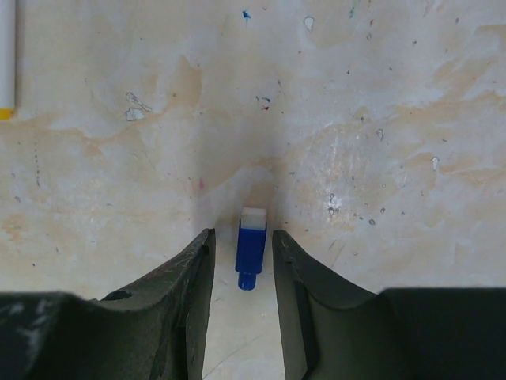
Which direction and how far sideways to align the fingertips with the yellow-capped pen at (5, 98)? No need to be exact. Tell me briefly.
Answer:
That's 101 millimetres left.
How much more forward travel do the fingers need to be level with the yellow-capped pen at (5, 98)? No need to be exact. Tell me briefly.
Answer:
34 millimetres forward.
